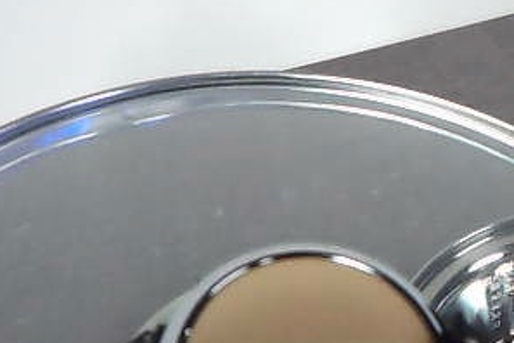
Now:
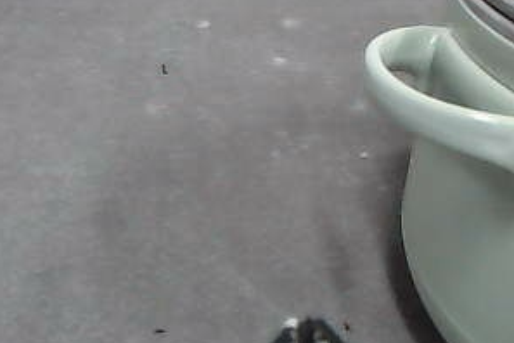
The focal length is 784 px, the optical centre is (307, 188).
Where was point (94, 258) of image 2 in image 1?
out of view
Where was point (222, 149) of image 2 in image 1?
out of view
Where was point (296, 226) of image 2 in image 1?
out of view
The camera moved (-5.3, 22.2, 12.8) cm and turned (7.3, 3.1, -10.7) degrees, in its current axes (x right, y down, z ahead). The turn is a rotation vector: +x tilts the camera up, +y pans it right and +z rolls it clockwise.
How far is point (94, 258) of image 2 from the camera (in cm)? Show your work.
Match in image 1: out of view, so can't triangulate
Depth: about 34.0 cm
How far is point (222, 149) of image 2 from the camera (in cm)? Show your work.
Match in image 1: out of view, so can't triangulate
Depth: about 42.5 cm
